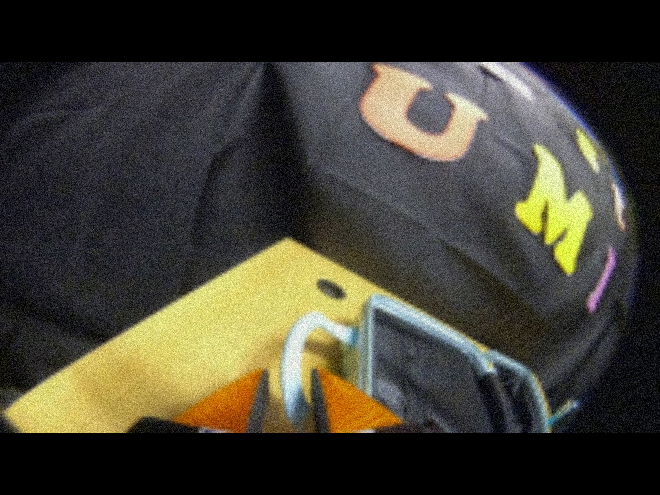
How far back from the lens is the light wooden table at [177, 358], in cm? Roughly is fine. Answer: 12 centimeters.
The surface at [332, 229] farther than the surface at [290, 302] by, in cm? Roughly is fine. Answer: 21 centimeters.
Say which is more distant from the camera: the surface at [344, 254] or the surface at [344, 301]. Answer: The surface at [344, 254].
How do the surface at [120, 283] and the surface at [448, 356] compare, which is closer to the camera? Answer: The surface at [448, 356].
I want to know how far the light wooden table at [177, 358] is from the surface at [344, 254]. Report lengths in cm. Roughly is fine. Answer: 40 centimeters.
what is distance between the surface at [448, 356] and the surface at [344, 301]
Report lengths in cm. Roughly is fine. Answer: 19 centimeters.
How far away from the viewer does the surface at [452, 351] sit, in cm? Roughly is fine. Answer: 24 centimeters.
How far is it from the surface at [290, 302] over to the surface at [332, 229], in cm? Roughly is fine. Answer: 24 centimeters.
